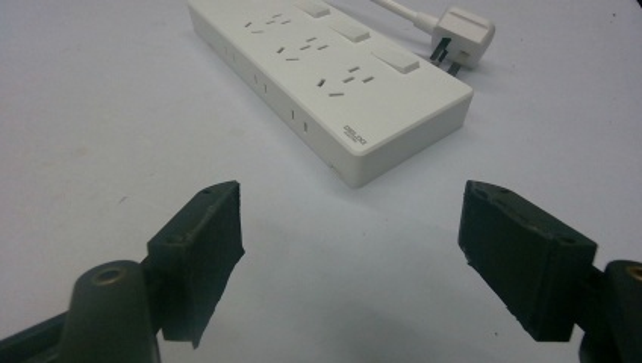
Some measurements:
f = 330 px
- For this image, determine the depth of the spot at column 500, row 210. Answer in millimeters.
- 81 millimeters.
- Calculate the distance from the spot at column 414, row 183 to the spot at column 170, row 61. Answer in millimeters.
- 202 millimeters.
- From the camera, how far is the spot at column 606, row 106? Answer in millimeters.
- 208 millimeters.
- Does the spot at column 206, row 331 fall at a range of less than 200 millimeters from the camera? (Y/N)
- Y.
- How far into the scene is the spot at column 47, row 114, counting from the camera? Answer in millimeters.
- 209 millimeters.
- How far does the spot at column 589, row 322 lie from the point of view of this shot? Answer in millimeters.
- 64 millimeters.
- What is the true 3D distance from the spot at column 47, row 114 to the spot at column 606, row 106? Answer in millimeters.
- 357 millimeters.
